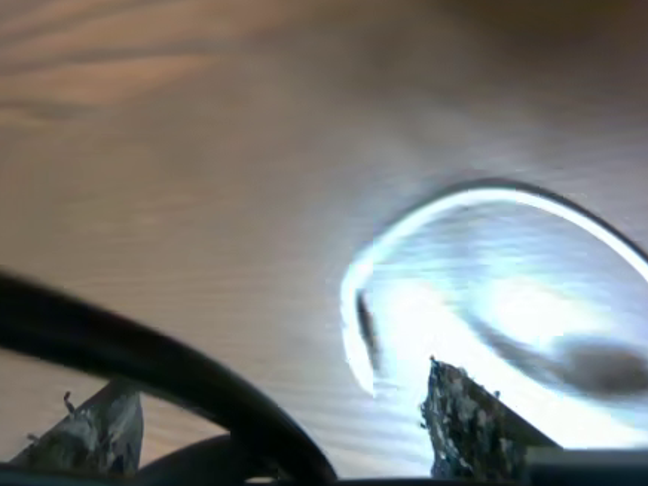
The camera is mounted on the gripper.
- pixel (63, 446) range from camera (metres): 0.068
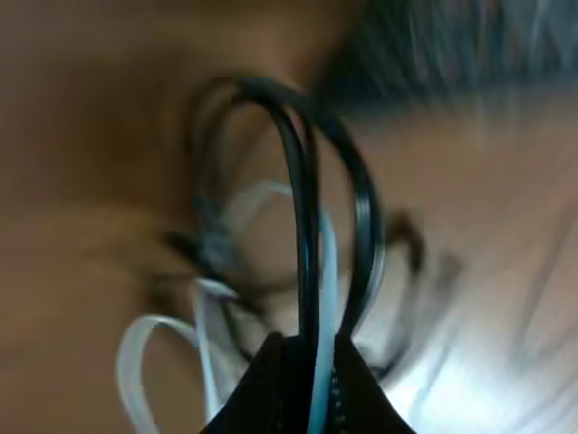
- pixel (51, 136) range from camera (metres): 0.217
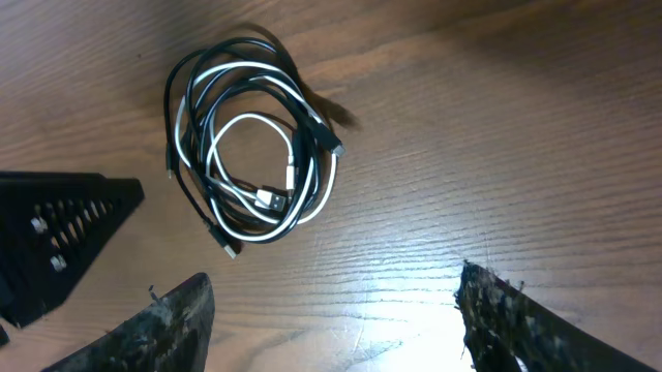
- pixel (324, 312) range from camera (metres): 0.274
